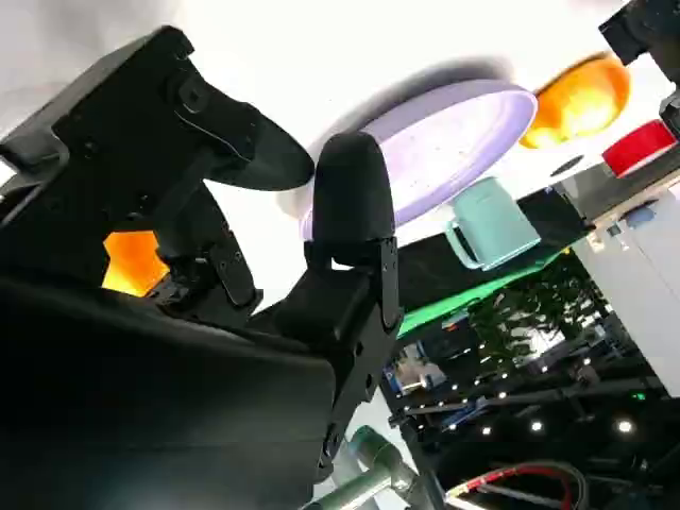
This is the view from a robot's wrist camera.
From where the camera sits, does point 560,67 lie nearer than point 520,47? Return a boolean. Answer: False
Estimate the camera's range to point 587,312. Measure in m. Answer: ~3.425 m
What distance is point 568,444 from the camera at? Measure in m. Answer: ~3.394 m
Let me know the depth of point 440,424. Measure in m. Answer: ~4.060 m
the depth at point 222,78? Measure in m. Answer: ~0.170 m
camera to point 349,28 distance pls
Measure in m. Answer: ~0.178 m
